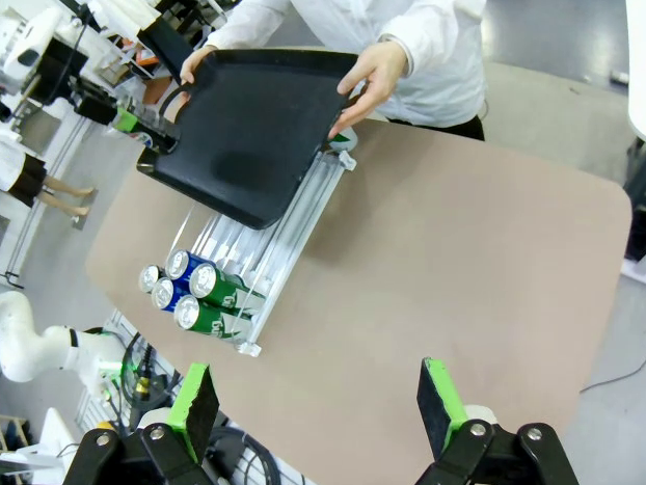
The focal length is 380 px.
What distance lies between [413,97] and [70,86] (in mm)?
621

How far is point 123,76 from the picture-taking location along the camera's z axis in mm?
3264

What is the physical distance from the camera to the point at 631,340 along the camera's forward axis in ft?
3.33

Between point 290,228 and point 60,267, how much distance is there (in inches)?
125.91

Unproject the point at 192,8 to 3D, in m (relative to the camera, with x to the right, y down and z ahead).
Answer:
(-1.151, -2.070, 2.761)

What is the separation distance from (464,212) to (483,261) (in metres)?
0.08

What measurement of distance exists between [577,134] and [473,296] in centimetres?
133.8

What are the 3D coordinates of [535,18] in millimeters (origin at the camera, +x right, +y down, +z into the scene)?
(1178, -1260, 1608)

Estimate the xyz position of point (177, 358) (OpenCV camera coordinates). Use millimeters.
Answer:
(-291, 230, 692)

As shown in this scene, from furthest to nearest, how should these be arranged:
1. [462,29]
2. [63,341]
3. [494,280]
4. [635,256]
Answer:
[635,256], [63,341], [462,29], [494,280]

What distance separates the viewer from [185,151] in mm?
658

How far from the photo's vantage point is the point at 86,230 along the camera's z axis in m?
2.80

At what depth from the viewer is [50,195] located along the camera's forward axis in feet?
8.42

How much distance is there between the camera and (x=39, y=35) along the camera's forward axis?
285 millimetres

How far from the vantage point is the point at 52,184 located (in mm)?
2580

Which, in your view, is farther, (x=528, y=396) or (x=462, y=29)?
(x=462, y=29)

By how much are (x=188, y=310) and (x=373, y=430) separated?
0.32 metres

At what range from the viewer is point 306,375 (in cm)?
56.3

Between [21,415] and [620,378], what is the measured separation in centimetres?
457.3

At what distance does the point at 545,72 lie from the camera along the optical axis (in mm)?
1486

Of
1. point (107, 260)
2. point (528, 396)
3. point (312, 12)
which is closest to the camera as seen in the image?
point (528, 396)

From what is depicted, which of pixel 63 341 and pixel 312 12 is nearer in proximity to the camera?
pixel 312 12

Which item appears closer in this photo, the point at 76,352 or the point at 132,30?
the point at 76,352
